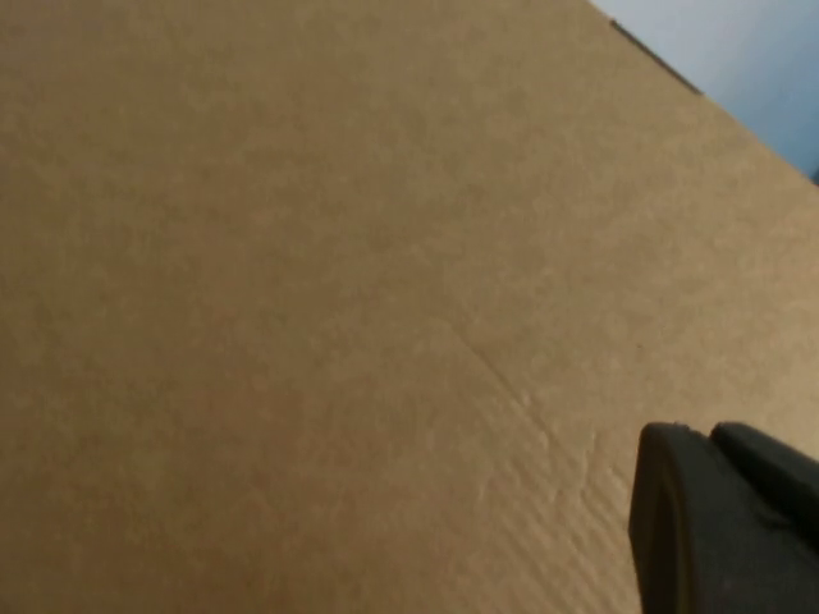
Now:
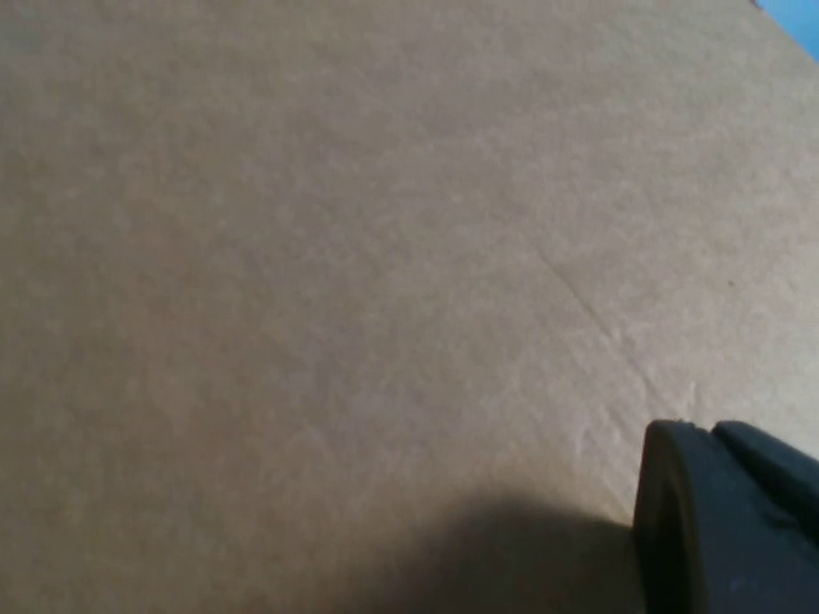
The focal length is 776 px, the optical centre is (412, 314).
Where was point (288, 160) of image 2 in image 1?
[250, 285]
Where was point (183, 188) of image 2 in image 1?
[166, 316]
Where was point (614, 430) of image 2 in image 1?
[516, 478]
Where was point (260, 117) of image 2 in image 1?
[230, 254]
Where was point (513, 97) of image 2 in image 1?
[448, 210]
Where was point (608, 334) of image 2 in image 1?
[518, 399]
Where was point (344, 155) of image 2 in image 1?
[297, 275]
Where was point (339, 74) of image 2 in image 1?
[297, 212]
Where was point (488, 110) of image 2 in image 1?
[423, 224]
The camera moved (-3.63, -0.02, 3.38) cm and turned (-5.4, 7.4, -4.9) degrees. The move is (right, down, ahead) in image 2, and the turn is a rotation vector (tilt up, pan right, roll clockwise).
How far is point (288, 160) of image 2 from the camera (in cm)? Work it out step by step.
In image 1: (250, 285)
Lens distortion: small
Without the rotation = (250, 285) rotated by (5.4, -7.4, 4.9) degrees = (146, 190)
Disparity in x = 146 − 288 = -142 px
Pixels from centre = 146 − 412 = -266 px
Depth = (focal length × move right − pixels from centre × move ahead) / disparity = (776 × (-3.63) − (-266) × 3.38) / (-142) = (-2816.88 − (-899.08)) / (-142) = -1917.8 / (-142) = 13.5 cm
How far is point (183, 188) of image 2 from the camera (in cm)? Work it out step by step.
In image 1: (166, 316)
Lens distortion: small
Without the rotation = (166, 316) rotated by (5.4, -7.4, 4.9) degrees = (53, 214)
Disparity in x = 53 − 183 = -130 px
Pixels from centre = 53 − 412 = -359 px
Depth = (focal length × move right − pixels from centre × move ahead) / disparity = (776 × (-3.63) − (-359) × 3.38) / (-130) = (-2816.88 − (-1213.42)) / (-130) = -1603.46 / (-130) = 12.3 cm
